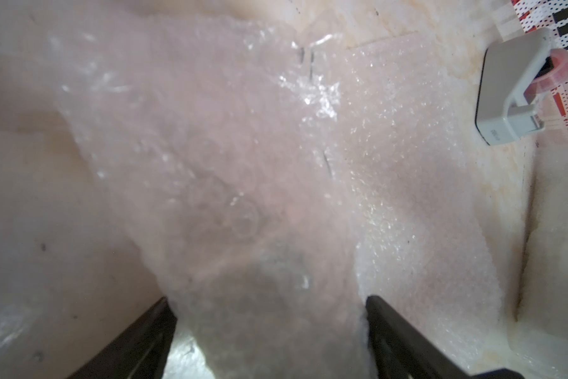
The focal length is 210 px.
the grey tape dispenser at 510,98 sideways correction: 27cm right
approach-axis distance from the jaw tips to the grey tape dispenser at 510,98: 19cm
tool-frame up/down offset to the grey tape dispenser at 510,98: 6cm up
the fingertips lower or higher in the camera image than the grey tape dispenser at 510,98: lower
